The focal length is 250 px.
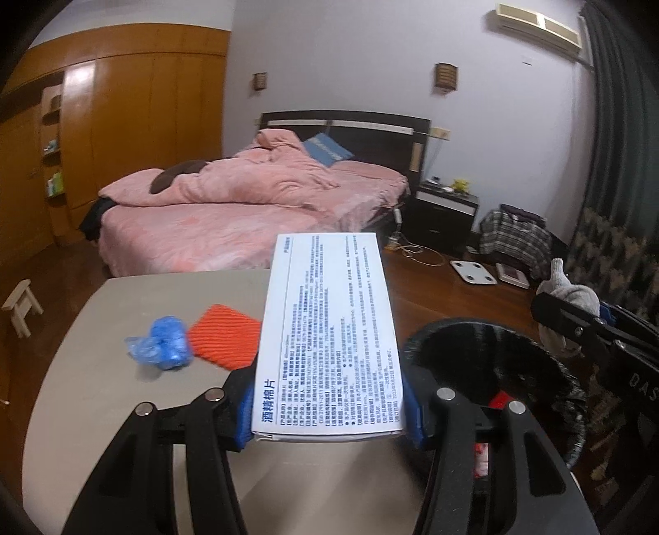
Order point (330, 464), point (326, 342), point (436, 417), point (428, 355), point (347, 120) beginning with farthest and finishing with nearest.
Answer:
point (347, 120), point (428, 355), point (330, 464), point (326, 342), point (436, 417)

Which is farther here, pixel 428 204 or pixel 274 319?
pixel 428 204

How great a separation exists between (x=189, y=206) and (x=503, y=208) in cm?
211.3

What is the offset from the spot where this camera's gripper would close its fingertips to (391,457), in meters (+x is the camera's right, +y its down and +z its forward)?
(0.068, 0.157, 0.089)

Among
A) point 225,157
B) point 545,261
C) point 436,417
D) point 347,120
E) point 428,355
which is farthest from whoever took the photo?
point 225,157

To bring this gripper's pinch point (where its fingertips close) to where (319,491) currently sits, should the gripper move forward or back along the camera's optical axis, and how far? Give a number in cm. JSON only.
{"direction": "forward", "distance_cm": 5.4}

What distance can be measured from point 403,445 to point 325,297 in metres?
0.216

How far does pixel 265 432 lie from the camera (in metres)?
0.073

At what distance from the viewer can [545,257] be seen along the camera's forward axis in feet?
4.744

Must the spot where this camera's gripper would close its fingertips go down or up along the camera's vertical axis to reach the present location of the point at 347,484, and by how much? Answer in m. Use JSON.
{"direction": "down", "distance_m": 0.171}

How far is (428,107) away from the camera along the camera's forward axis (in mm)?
1667

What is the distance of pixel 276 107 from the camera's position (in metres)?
2.376

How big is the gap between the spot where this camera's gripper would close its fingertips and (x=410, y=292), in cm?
132.5

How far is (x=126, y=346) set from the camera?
0.302 m

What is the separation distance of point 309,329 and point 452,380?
402 millimetres

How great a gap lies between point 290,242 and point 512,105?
7.733 feet

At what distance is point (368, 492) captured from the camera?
0.184m

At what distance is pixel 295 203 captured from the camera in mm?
1055

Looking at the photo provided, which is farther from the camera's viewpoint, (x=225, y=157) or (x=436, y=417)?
(x=225, y=157)

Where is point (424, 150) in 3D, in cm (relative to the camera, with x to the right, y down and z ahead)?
(80.8, -109.9, 182.9)

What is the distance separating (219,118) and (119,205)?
2.493 m

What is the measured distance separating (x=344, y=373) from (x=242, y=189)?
1.091 metres

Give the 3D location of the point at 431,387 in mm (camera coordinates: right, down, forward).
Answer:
(37, 39, 80)

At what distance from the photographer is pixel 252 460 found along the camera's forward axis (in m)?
0.208

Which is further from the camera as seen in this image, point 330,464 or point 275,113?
point 275,113

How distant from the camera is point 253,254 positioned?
74.1 cm

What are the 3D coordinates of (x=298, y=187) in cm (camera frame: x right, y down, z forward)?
(-14.1, -42.3, 108.5)
